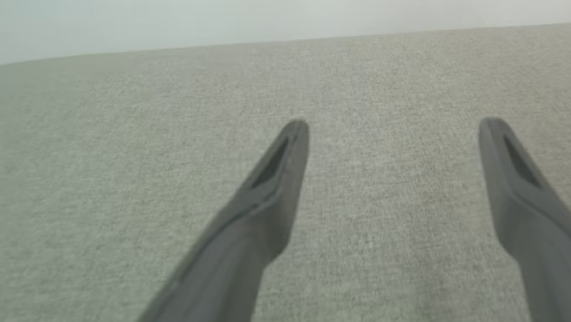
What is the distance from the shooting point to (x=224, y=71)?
0.316m

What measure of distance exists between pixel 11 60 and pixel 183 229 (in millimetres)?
483

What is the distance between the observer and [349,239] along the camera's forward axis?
0.571ft

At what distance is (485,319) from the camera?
139 millimetres

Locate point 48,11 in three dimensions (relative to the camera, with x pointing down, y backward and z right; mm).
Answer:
(-170, -524, -263)

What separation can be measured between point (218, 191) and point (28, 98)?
0.196 m

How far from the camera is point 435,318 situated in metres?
0.143

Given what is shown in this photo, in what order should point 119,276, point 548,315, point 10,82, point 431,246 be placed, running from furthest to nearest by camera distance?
point 10,82, point 119,276, point 431,246, point 548,315

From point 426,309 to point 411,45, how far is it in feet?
0.761

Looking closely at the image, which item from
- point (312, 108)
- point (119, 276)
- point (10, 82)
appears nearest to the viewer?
point (119, 276)

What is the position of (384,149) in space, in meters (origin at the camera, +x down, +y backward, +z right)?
(-0.005, -0.211, 0.050)

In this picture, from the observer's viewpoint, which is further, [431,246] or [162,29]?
[162,29]

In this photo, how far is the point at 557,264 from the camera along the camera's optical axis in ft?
0.211

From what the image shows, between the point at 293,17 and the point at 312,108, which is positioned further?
the point at 293,17

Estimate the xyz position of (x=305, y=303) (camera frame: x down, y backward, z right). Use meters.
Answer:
(0.051, -0.158, 0.008)

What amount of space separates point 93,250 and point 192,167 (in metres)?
0.055

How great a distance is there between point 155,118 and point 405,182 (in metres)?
0.158

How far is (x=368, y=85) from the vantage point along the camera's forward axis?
266mm

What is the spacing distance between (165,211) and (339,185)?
3.07 inches

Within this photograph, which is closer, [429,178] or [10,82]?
[429,178]

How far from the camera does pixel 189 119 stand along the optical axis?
0.863 ft

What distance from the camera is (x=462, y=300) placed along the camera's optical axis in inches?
5.73

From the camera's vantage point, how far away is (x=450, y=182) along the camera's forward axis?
0.610 ft
